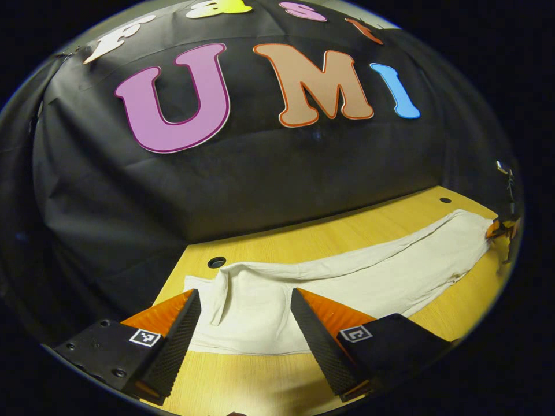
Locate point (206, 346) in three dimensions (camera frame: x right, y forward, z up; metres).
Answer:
(-0.100, 0.201, -0.254)

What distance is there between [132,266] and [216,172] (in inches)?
19.63

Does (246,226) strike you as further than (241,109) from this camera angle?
Yes

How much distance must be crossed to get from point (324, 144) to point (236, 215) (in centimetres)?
32.6

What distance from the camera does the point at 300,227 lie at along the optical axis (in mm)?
606

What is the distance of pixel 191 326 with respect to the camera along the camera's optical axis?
9.2 centimetres

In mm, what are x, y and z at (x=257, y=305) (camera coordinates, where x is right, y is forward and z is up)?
(-29, 296, -203)

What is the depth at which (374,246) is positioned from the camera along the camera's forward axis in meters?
0.414

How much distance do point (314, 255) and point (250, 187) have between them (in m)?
0.254

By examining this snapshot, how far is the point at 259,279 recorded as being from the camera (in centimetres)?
35.4

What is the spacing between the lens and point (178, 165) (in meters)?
0.396

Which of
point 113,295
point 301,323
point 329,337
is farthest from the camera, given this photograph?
point 113,295

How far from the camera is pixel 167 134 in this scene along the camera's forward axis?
0.347 metres

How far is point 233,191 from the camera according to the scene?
1.534 feet

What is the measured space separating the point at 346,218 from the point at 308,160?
0.902ft

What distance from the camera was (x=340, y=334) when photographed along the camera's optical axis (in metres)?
0.070

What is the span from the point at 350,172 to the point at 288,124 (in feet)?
0.763

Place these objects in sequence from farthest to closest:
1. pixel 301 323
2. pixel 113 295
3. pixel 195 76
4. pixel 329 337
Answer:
pixel 113 295, pixel 195 76, pixel 301 323, pixel 329 337

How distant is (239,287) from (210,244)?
29.5cm

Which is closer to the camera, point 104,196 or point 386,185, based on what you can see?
point 104,196

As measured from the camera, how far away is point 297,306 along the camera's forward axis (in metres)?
0.131

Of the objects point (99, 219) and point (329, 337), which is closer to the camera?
point (329, 337)

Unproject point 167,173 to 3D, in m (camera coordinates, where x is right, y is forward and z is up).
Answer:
(-0.271, 0.398, 0.103)
